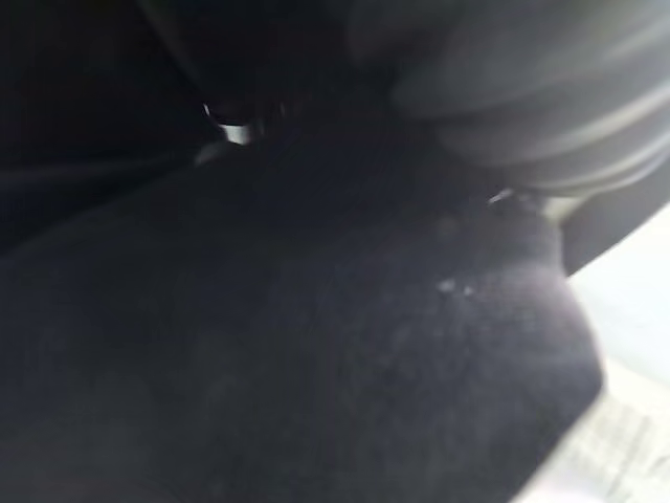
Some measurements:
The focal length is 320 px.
Let me know the depth of the point at (333, 301). Use mm. Reply in plain English.
=> From the lens, the point at (333, 301) is about 64 mm away.
Give me the depth of the point at (354, 18). Use mm. Reply in plain English.
=> The distance from the camera to the point at (354, 18) comes out to 66 mm.
The point at (631, 17) — depth (mm)? Reply in plain English.
=> The estimated depth of the point at (631, 17) from the camera is 58 mm.
Estimate how far from the lens the point at (575, 151) is. Use mm. Reply in plain English.
=> From the lens, the point at (575, 151) is about 62 mm away.
Compute the depth of the point at (441, 44) in camera coordinates. Use mm. Reply in plain English.
=> From where the picture was taken, the point at (441, 44) is about 56 mm away.
What distance is the point at (528, 67) from the camera at (mm)? Reply in plain English.
=> The estimated depth of the point at (528, 67) from the camera is 54 mm.
Give me the depth of the point at (190, 329). Use mm. Reply in plain English.
=> The point at (190, 329) lies at roughly 66 mm from the camera.
